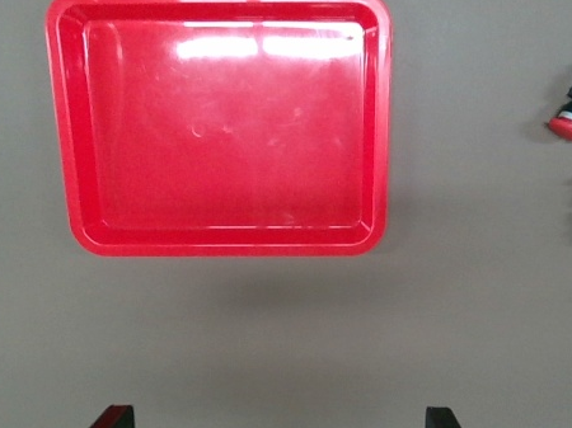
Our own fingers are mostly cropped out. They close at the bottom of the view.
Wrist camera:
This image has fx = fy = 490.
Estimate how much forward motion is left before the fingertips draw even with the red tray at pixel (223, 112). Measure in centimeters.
roughly 36.7 centimeters
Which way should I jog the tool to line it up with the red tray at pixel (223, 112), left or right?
left
